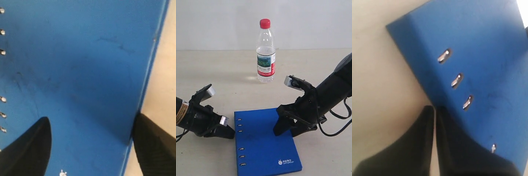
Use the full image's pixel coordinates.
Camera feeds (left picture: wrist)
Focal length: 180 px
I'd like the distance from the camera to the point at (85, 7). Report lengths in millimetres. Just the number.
109
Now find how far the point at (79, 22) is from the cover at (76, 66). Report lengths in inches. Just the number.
1.1
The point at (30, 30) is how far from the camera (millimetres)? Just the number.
133
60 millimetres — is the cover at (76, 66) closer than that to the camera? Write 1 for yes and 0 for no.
0
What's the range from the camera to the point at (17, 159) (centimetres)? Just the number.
7.2
